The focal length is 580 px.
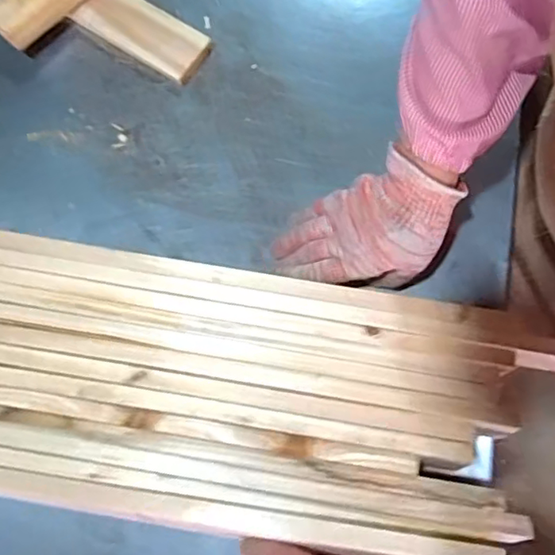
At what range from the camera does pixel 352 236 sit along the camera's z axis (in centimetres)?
49.6

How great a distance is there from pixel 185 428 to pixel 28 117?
0.367m

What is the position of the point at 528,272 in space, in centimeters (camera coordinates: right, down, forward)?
(26.0, -0.7, 60.7)

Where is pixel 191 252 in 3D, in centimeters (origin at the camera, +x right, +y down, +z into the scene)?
(-8.4, -2.7, 57.3)

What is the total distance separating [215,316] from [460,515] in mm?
243

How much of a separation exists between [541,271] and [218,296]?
33.7cm

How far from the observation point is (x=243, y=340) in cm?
50.0

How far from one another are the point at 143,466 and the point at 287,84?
38.8cm

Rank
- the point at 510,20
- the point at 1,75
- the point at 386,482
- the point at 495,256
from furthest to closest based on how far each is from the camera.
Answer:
1. the point at 1,75
2. the point at 495,256
3. the point at 386,482
4. the point at 510,20

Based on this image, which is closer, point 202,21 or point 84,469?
point 84,469

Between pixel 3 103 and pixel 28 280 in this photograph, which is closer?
pixel 28 280

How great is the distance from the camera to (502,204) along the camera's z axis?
0.566 meters

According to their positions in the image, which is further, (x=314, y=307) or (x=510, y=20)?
(x=314, y=307)

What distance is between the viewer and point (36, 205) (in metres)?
0.594

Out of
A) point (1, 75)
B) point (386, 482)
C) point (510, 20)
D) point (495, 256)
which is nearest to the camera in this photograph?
point (510, 20)

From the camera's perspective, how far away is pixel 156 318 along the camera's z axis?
50.6 centimetres

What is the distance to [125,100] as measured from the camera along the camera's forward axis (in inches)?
23.64

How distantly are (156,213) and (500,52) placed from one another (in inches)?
13.79

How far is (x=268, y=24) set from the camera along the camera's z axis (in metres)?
0.609

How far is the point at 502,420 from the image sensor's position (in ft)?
1.570

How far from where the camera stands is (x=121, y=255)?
1.689 feet

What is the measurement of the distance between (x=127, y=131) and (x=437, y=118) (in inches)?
12.86

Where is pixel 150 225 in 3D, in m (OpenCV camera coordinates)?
(-0.127, -0.054, 0.581)
